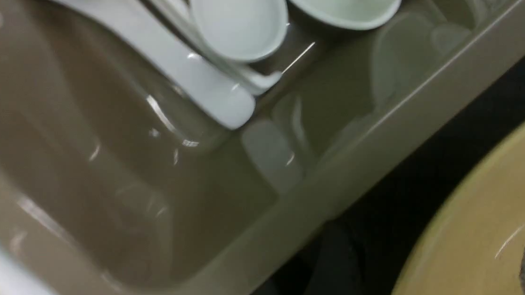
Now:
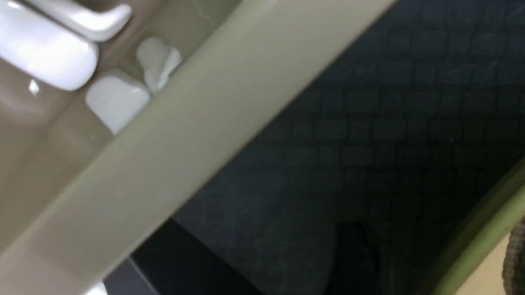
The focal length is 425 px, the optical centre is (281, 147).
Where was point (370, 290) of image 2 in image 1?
on the gripper
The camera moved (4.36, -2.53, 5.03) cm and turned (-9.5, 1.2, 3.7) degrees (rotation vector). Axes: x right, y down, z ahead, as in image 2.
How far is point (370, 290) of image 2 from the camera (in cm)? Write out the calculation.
Match in image 1: it moves with the camera, so can't triangulate
Depth by eye ≈ 8.3 cm
